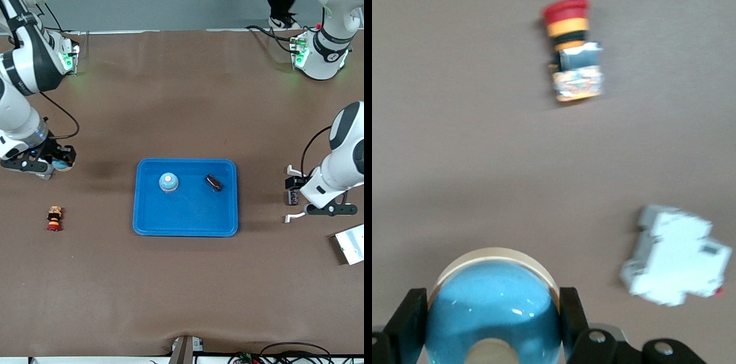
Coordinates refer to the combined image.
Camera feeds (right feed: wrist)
foreground pick, the point at (691, 308) vs the point at (642, 359): point at (642, 359)
the white breaker at pixel (674, 256) z-depth (centimetres): 30.5
3D distance between the point at (721, 88) and the white breaker at pixel (674, 256) (centimetres): 15.3
